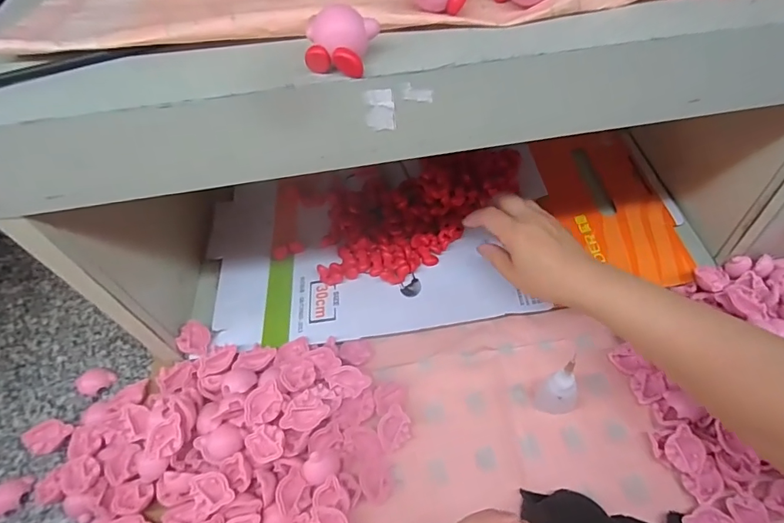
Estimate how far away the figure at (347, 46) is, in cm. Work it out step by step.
Edges: (306, 32), (379, 32)
Real span ~ 3.9 cm
Apparent span = 379 - 306 = 73 px
Focal length ~ 460 px
Depth = focal length * real span / apparent span = 460 * 3.9 / 73 = 24.6 cm
